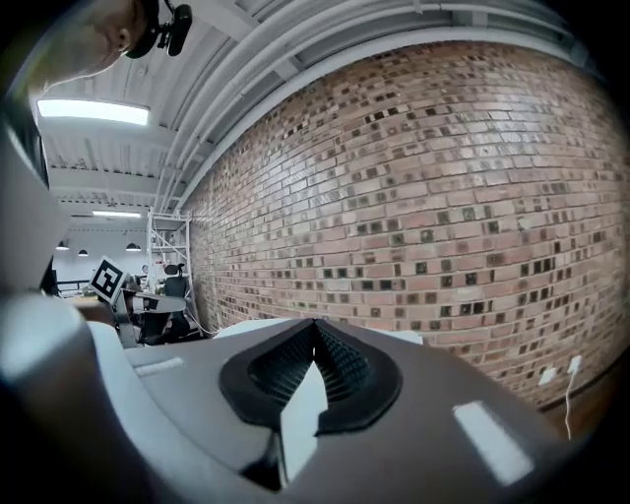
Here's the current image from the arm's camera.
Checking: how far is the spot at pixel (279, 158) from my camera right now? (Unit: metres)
0.880 metres
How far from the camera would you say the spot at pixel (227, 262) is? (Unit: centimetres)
121.7 centimetres
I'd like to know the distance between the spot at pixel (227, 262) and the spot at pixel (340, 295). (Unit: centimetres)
105.3 centimetres
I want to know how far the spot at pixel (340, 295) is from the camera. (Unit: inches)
26.5 inches
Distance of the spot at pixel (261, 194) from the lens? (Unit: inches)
37.9 inches
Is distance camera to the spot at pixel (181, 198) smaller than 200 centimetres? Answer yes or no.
no
